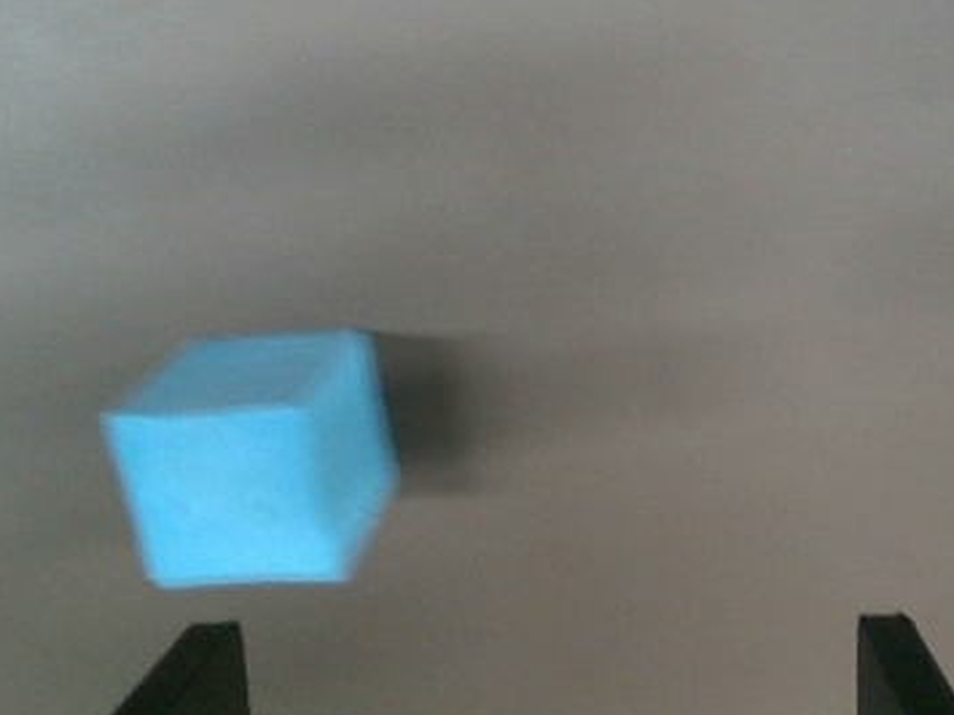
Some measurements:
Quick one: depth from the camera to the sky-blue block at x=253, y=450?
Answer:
Its depth is about 0.302 m.
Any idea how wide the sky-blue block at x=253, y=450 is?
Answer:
I'd say 0.088 m.
